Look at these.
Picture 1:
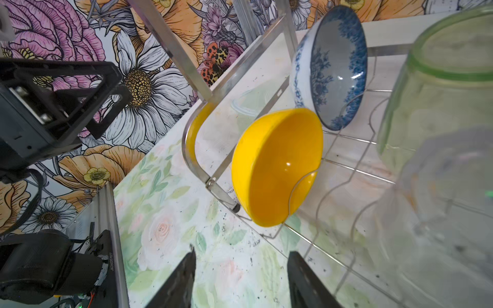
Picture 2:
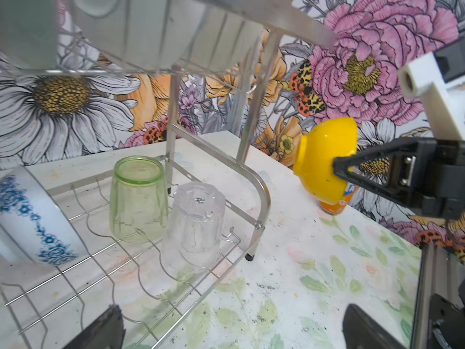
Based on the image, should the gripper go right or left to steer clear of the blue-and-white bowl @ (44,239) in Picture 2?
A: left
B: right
B
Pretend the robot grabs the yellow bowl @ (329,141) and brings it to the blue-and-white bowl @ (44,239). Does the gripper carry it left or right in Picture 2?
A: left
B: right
A
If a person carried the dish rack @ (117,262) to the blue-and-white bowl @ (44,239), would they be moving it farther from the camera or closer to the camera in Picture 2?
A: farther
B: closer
B
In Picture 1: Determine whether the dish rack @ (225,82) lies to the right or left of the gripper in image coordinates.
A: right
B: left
B
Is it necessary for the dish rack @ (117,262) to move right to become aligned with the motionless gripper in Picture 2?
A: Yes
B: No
A
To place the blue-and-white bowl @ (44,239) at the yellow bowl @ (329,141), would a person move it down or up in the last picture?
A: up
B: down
A
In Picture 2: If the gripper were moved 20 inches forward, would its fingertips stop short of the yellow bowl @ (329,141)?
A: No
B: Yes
A
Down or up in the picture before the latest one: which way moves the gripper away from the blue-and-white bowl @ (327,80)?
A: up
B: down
B
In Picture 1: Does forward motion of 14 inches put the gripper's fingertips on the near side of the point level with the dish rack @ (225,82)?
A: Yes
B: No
B
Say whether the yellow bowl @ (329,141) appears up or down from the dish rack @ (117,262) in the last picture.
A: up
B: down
A
